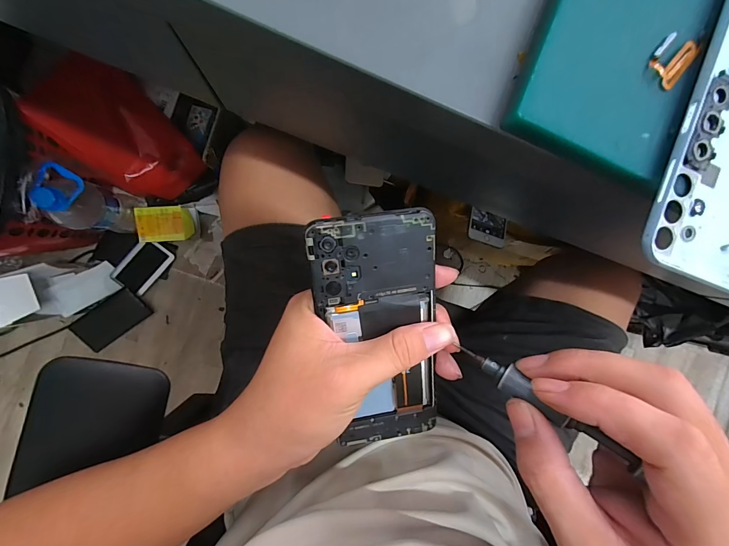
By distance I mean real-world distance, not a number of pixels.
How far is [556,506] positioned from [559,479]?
0.039ft

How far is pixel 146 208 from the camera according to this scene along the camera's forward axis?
708 mm

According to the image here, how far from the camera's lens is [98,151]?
0.61 meters

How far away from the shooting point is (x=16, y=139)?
476 millimetres

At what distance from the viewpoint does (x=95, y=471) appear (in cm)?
20.4

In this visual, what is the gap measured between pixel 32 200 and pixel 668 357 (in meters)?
1.58

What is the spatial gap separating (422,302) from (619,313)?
17.27 inches

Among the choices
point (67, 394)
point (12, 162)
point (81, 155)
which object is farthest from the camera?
point (81, 155)

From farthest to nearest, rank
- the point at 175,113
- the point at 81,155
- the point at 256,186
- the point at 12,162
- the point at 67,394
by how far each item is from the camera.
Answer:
the point at 175,113, the point at 81,155, the point at 12,162, the point at 256,186, the point at 67,394

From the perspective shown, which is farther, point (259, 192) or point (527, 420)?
point (259, 192)

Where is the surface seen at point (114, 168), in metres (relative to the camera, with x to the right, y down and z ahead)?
(-0.478, -0.200, 0.637)

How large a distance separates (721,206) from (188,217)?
2.651 ft

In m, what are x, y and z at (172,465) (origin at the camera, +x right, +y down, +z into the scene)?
(-0.107, 0.107, 0.185)

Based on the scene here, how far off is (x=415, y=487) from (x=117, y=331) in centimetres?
82.9

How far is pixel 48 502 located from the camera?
0.19 meters

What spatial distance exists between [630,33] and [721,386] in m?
1.45

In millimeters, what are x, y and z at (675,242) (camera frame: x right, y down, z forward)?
(149, -14, 159)

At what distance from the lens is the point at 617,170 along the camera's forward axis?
0.518 ft

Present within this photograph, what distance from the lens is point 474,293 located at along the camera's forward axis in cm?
93.3

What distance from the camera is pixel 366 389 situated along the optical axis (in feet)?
0.59

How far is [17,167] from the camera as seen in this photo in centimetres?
48.1

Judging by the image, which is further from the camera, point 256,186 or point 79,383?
point 256,186

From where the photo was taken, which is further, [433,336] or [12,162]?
[12,162]
